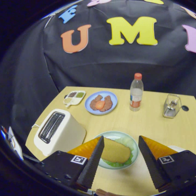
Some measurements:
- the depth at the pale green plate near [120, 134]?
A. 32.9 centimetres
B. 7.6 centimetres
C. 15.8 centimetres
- A
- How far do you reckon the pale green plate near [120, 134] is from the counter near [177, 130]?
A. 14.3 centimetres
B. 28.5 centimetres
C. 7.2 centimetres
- B
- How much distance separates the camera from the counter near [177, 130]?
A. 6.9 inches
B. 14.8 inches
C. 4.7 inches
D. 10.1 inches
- D
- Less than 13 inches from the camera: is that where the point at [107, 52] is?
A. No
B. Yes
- A
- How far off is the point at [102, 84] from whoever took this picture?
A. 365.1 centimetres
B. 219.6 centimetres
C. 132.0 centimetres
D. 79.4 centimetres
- D
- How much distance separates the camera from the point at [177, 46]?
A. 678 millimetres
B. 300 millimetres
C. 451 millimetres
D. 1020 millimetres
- B
